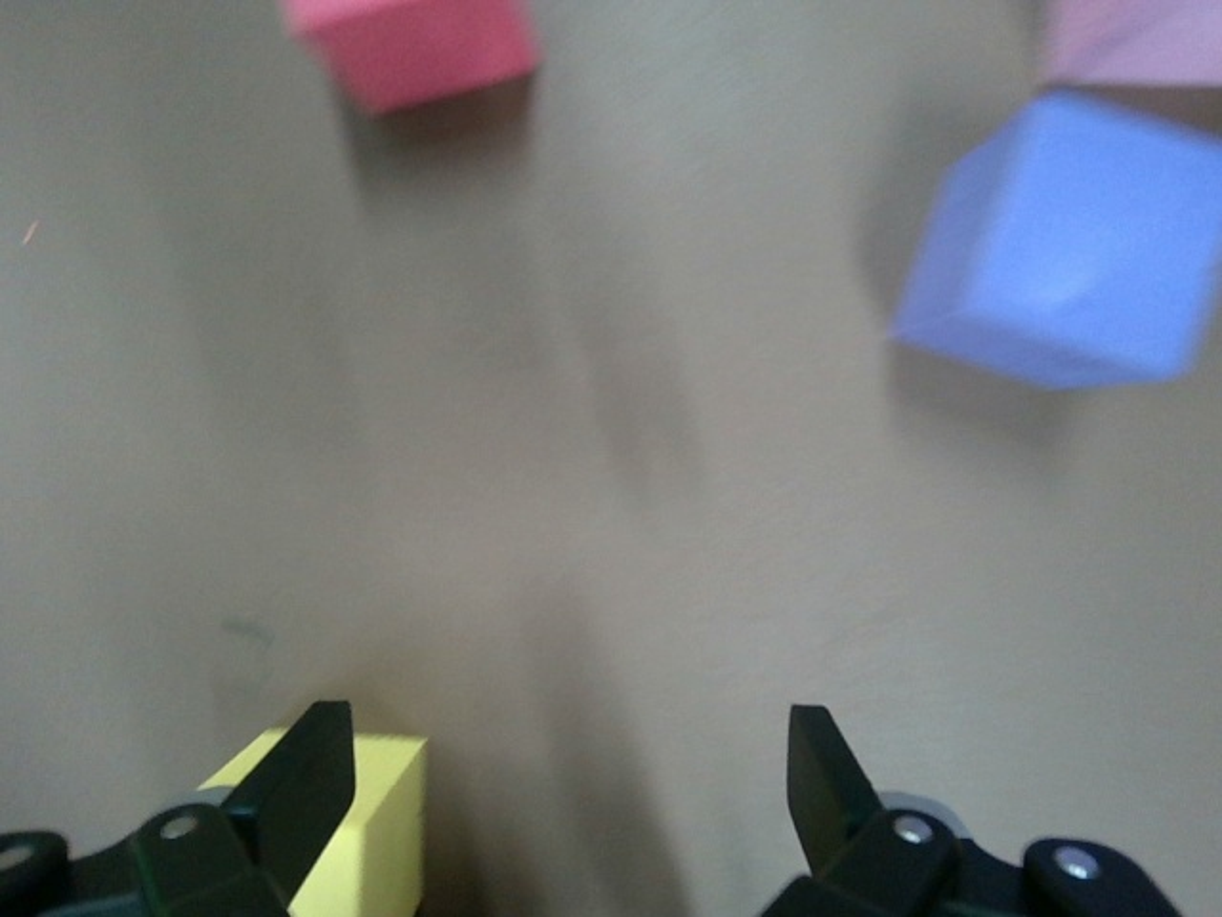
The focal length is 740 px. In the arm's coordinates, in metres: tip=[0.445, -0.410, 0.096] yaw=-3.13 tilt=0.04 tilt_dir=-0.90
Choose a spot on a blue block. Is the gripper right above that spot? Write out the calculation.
Blue block: at (1062, 276)
Spot straight below the gripper: (596, 625)
Error right in the picture ~ 0.128 m
Error up in the picture ~ 0.109 m
Picture right, in the arm's axes = (cos(yaw), sin(yaw)) = (cos(-3.13), sin(-3.13)) = (-1.000, -0.012)
Picture up, in the arm's axes = (-sin(yaw), cos(yaw)) = (0.012, -1.000)
Move = error right * picture right + error up * picture up = 0.128 * (-1.000, -0.012) + 0.109 * (0.012, -1.000) = (-0.127, -0.111) m
Goal = tip + move = (0.445, -0.410) + (-0.127, -0.111) = (0.318, -0.521) m
Distance to move = sqrt((-0.127)**2 + (-0.111)**2) = 0.169 m
Lined up (within 0.02 m)? 0.169 >= 0.02, so no
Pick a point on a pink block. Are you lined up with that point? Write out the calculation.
Pink block: at (396, 52)
Spot straight below the gripper: (596, 625)
Error right in the picture ~ -0.054 m
Error up in the picture ~ 0.184 m
Picture right, in the arm's axes = (cos(yaw), sin(yaw)) = (cos(-3.13), sin(-3.13)) = (-1.000, -0.012)
Picture up, in the arm's axes = (-sin(yaw), cos(yaw)) = (0.012, -1.000)
Move = error right * picture right + error up * picture up = -0.054 * (-1.000, -0.012) + 0.184 * (0.012, -1.000) = (0.056, -0.183) m
Goal = tip + move = (0.445, -0.410) + (0.056, -0.183) = (0.501, -0.593) m
Distance to move = sqrt(0.056**2 + (-0.183)**2) = 0.191 m
Lined up (within 0.02 m)? 0.191 >= 0.02, so no
